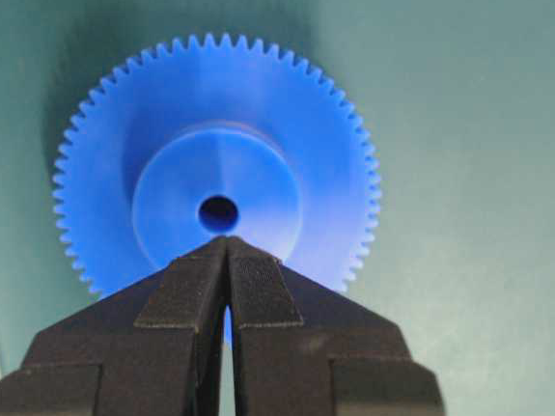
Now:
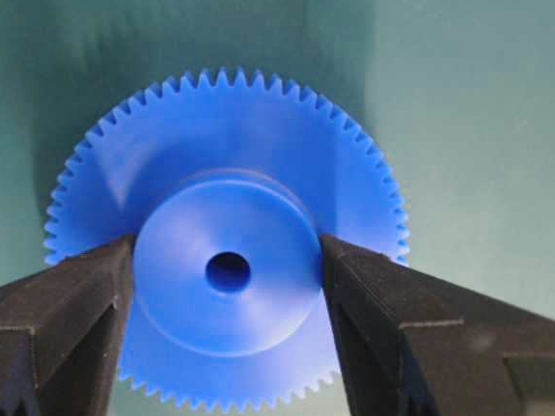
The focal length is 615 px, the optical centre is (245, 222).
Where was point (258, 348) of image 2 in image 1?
hidden
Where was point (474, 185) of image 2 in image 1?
[438, 135]
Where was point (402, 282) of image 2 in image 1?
on the gripper
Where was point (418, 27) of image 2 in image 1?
out of view
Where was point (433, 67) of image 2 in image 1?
[399, 26]
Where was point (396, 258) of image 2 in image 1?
[366, 196]
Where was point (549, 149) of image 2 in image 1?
[505, 101]
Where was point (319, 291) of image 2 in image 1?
moved
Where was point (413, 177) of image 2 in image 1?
[383, 127]
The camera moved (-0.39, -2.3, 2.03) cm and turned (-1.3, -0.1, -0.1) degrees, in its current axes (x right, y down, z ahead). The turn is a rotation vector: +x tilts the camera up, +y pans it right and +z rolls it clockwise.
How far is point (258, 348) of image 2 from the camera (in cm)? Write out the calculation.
Same point in image 1: hidden, so can't triangulate
Depth by eye ≈ 16.7 cm
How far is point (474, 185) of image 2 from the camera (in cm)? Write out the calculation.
Same point in image 1: (438, 135)
Lens distortion: small
Corrected for the turn = (438, 135) rotated by (1.3, 0.1, 0.1) degrees = (440, 121)
Disparity in y = 121 − 185 = -64 px
Pixels from centre = 121 − 222 = -101 px
Depth = (focal length × move down − pixels from centre × move ahead) ÷ disparity = (615 × (-2.3) − (-101) × 2.03) ÷ (-64) = (-1414.5 − (-205.03)) ÷ (-64) = -1209.47 ÷ (-64) = 18.9 cm
